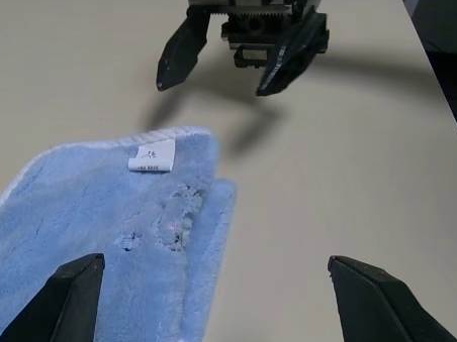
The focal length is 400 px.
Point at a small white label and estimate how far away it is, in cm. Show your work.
Pixel: (150, 159)
Edges: (135, 155), (174, 155)
Size in pixels = 174 - 135 = 39 px
Real size: about 2.6 cm
Distance from the camera = focal length * real size / size in pixels = 400 * 2.6 / 39 = 26.7 cm
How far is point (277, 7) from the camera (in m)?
0.278
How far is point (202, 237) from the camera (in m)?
0.234
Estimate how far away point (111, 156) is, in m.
0.272
